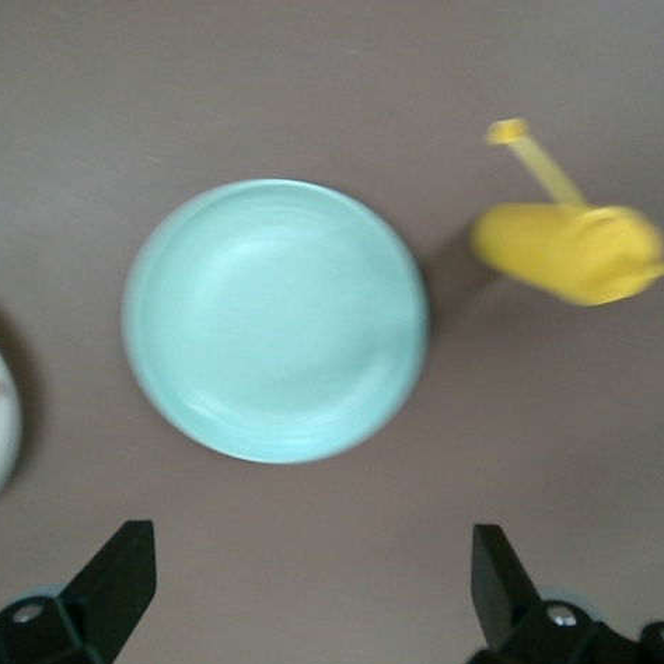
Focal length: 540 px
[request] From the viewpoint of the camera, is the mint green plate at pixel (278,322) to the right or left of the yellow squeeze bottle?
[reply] Left
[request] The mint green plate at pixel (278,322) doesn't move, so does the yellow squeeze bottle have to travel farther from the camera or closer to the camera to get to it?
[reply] Farther
